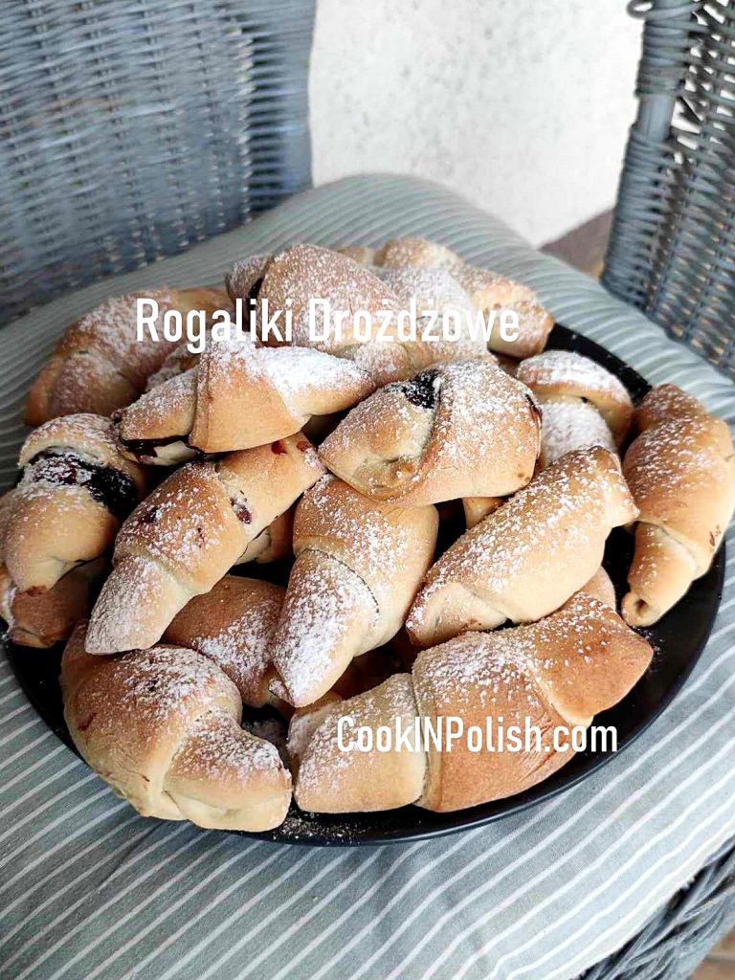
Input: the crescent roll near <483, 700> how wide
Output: 5.1 cm
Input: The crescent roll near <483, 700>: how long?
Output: 12.0 cm
